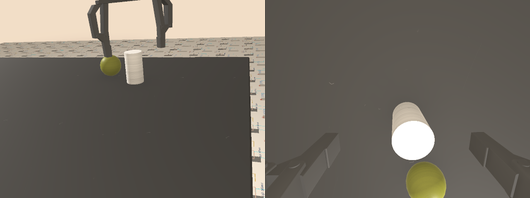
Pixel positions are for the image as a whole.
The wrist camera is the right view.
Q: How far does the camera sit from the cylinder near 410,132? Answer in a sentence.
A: It's 0.102 meters away.
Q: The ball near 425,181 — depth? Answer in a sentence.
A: It's roughly 0.134 meters from the lens.
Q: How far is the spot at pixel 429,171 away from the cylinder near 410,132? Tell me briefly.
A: approx 0.063 meters
